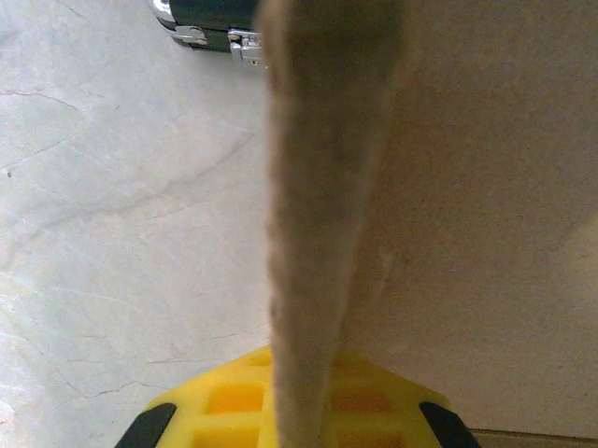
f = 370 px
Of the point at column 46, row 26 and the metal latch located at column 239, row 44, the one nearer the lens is the metal latch located at column 239, row 44.
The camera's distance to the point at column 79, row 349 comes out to 244 millimetres.
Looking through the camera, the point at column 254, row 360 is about 83 millimetres away.
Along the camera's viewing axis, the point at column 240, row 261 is 243 millimetres out.
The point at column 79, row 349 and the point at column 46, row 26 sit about 206 millimetres from each other.
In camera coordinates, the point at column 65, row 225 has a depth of 235 millimetres.
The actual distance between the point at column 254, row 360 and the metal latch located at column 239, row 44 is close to 163 millimetres.
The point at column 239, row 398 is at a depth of 71 millimetres.
